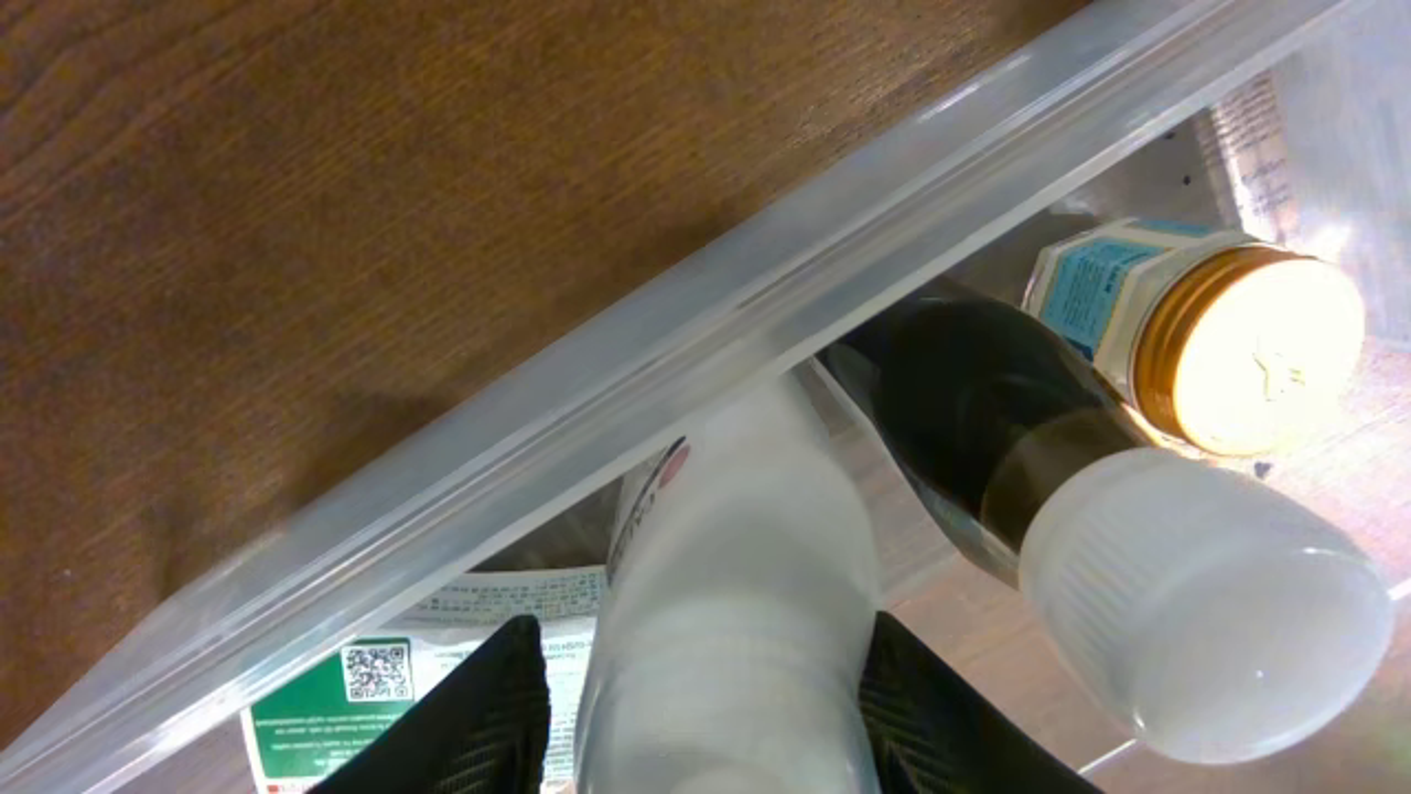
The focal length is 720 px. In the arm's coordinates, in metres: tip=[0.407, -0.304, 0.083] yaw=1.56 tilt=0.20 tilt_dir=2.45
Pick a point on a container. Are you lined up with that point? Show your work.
Container: at (1213, 320)
Spot straight below the gripper: (659, 429)
Offset right in the image ≈ 0.097 m
Offset up in the image ≈ 0.037 m
Image right, in the arm's axes = (cos(yaw), sin(yaw)) = (cos(1.56), sin(1.56)) = (0.011, 1.000)
Image up, in the arm's axes = (-sin(yaw), cos(yaw)) = (-1.000, 0.011)
Move = offset right × image right + offset up × image up = 0.097 × (0.011, 1.000) + 0.037 × (-1.000, 0.011) = (-0.036, 0.097) m
New position = tip + move = (0.407, -0.304) + (-0.036, 0.097) = (0.371, -0.207) m
Length of the move = √((-0.036)² + 0.097²) = 0.103 m
Lined up (within 0.02 m)? 0.103 ≥ 0.02, so no
